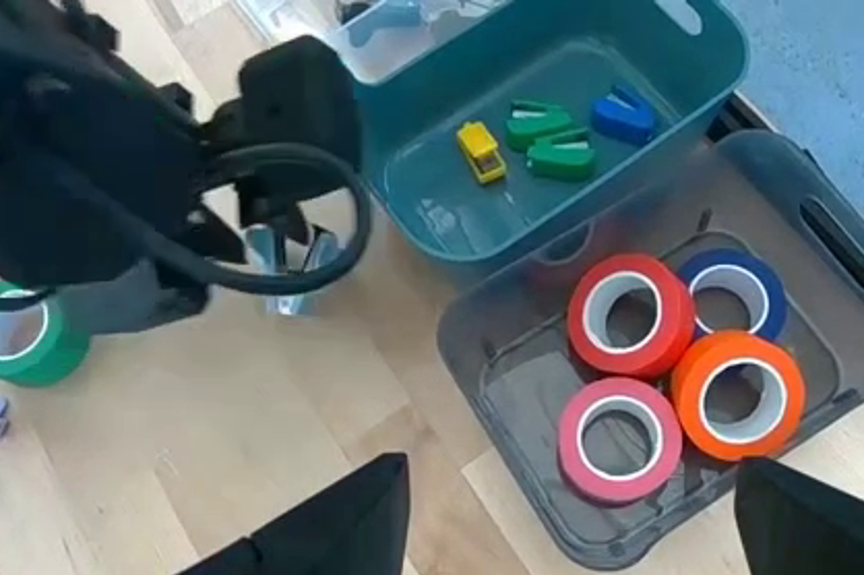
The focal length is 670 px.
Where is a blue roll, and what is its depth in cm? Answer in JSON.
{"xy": [722, 269], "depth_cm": 36.2}
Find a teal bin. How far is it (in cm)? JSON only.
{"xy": [544, 50], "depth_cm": 42.8}
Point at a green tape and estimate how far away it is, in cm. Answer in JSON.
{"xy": [19, 348], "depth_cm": 38.1}
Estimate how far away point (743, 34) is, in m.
0.339
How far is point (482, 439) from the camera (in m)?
0.369
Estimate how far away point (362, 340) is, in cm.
38.9
